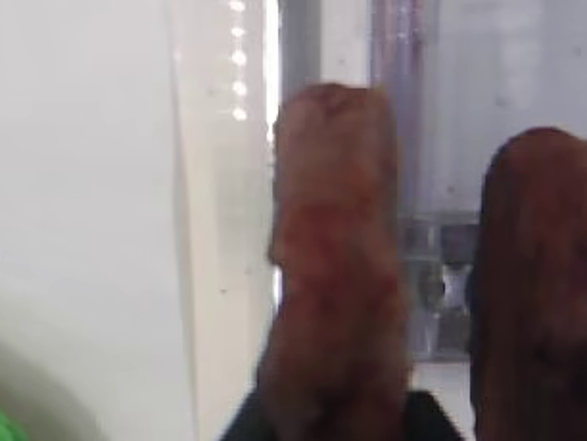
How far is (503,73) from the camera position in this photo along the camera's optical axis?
0.716 feet

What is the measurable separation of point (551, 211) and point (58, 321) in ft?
0.452

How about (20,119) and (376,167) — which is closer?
(376,167)

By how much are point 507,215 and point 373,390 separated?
0.078 metres

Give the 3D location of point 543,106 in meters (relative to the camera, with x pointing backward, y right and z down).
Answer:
(-0.220, 0.059, -0.027)

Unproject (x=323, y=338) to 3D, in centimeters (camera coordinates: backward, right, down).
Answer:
(-9.6, 0.3, 1.2)

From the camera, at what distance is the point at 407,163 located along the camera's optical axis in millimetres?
225

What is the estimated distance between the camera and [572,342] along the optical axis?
0.137 m

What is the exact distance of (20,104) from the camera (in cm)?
22.7

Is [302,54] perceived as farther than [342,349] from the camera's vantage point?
Yes

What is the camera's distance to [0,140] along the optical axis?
0.229 metres

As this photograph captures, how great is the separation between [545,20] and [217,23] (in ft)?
0.247

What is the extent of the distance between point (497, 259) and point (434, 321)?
0.220 feet

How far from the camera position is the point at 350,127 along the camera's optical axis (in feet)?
0.380

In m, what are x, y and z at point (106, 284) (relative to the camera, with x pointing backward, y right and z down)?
(-0.237, -0.047, 0.016)

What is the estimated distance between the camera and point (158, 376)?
0.242 m

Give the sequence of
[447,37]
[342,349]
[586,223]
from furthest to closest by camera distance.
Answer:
[447,37]
[586,223]
[342,349]

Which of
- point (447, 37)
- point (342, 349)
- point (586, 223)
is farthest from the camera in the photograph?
point (447, 37)

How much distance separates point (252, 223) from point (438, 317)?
0.053m

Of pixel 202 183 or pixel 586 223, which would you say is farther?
pixel 202 183

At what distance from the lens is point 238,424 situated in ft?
0.347

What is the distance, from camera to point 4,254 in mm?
236
